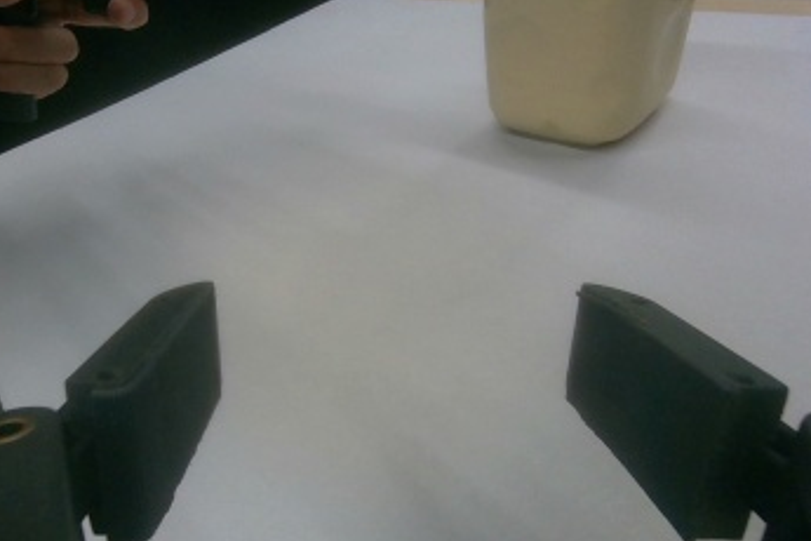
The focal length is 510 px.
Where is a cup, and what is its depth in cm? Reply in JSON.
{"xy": [586, 67], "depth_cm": 24.2}
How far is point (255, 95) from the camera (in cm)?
44.4
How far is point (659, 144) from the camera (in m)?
0.27
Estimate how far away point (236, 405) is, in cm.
20.0
